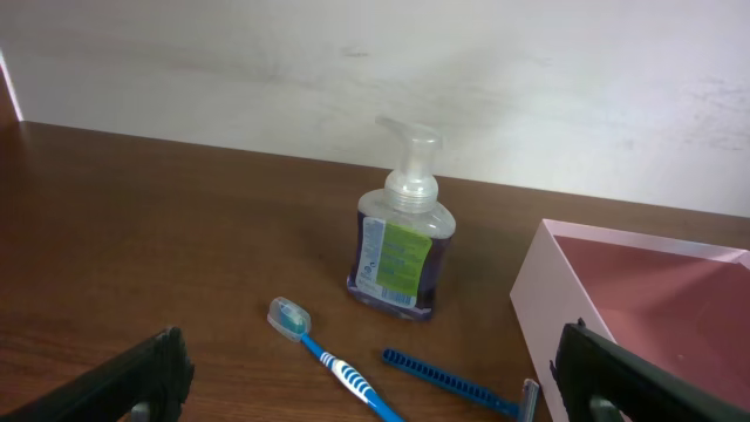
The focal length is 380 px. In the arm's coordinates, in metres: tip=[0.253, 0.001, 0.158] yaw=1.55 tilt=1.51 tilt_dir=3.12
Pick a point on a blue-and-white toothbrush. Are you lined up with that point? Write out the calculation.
Blue-and-white toothbrush: pixel (290, 321)
Spot straight below the gripper: below the image
Offset right in the image: about -0.047 m
Offset up in the image: about 0.151 m
Image right, in the arm's axes = (cos(yaw), sin(yaw)) = (cos(1.55), sin(1.55)) = (0.021, 1.000)
Image up, in the arm's axes = (-sin(yaw), cos(yaw)) = (-1.000, 0.021)
Move = offset right * image right + offset up * image up = -0.047 * (0.021, 1.000) + 0.151 * (-1.000, 0.021) = (-0.152, -0.044) m
Goal = tip + move = (0.253, 0.001) + (-0.152, -0.044) = (0.101, -0.043) m
Length of the move = sqrt((-0.152)^2 + (-0.044)^2) = 0.158 m
Lined up (within 0.02 m)? 0.158 >= 0.02, so no
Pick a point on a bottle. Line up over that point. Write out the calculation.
Bottle: pixel (404, 222)
Spot straight below the gripper: below the image
Offset right in the image: about 0.031 m
Offset up in the image: about 0.184 m
Image right, in the arm's axes = (cos(yaw), sin(yaw)) = (cos(1.55), sin(1.55)) = (0.021, 1.000)
Image up, in the arm's axes = (-sin(yaw), cos(yaw)) = (-1.000, 0.021)
Move = offset right * image right + offset up * image up = 0.031 * (0.021, 1.000) + 0.184 * (-1.000, 0.021) = (-0.183, 0.035) m
Goal = tip + move = (0.253, 0.001) + (-0.183, 0.035) = (0.070, 0.036) m
Length of the move = sqrt((-0.183)^2 + 0.035^2) = 0.186 m
Lined up before moving (within 0.02 m)? 0.186 >= 0.02, so no
